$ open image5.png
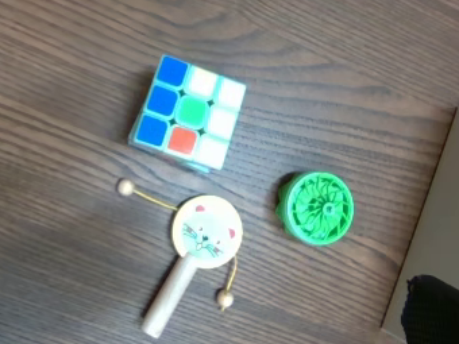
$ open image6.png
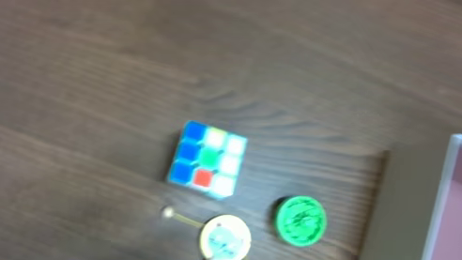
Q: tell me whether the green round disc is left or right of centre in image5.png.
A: right
